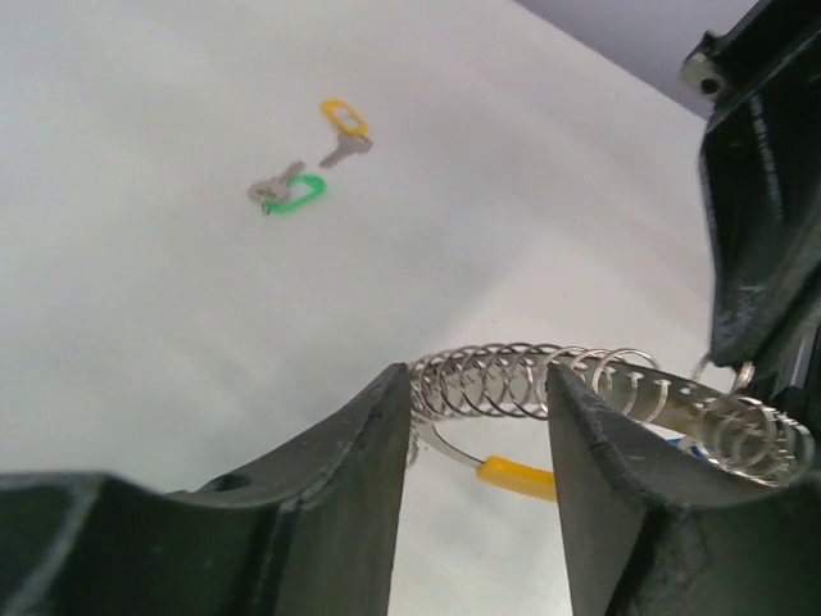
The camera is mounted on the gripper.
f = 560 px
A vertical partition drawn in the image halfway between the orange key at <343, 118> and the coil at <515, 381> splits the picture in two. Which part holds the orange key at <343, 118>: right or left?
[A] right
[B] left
[B]
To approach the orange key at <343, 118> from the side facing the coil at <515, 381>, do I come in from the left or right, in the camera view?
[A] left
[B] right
[B]
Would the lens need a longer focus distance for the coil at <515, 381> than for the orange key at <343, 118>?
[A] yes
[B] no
[B]
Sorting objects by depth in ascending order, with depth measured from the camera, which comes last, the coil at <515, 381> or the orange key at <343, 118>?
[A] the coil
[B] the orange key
[B]
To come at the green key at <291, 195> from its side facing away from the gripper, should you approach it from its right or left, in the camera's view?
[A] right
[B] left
[B]
